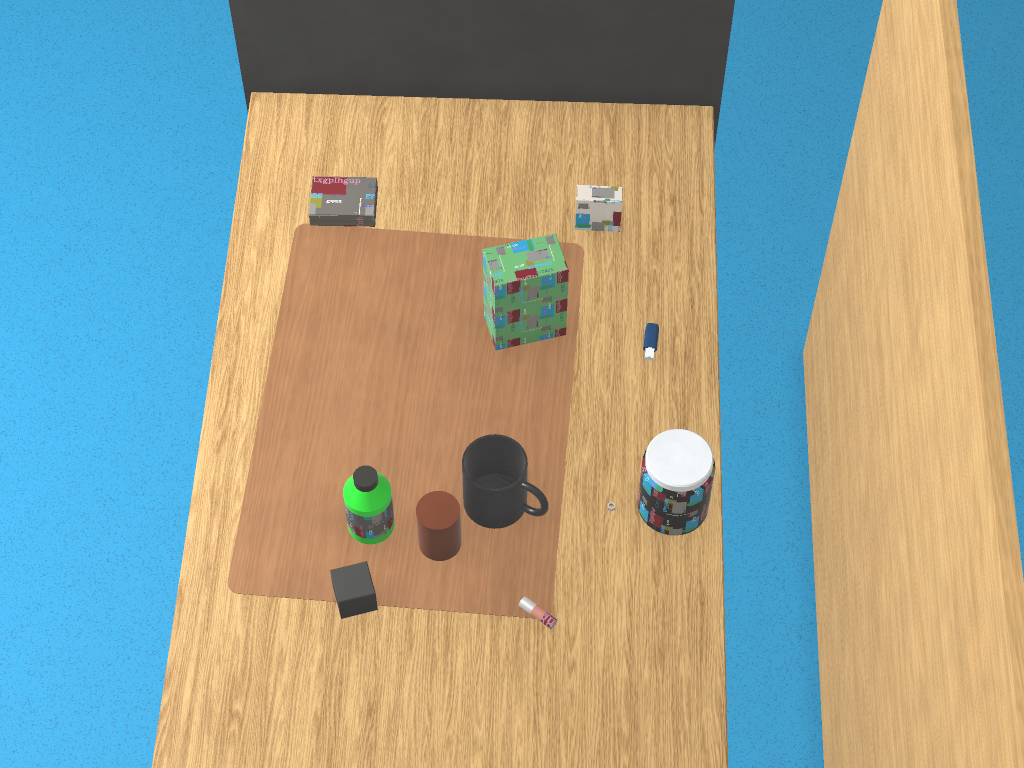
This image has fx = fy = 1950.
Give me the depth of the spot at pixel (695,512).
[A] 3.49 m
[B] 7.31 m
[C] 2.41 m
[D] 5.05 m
C
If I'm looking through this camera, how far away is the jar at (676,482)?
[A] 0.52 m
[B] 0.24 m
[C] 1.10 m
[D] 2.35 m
D
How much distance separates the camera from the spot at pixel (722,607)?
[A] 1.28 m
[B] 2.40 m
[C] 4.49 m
B
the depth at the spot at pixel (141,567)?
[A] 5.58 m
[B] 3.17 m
B
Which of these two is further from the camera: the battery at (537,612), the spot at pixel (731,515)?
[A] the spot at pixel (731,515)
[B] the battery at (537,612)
A
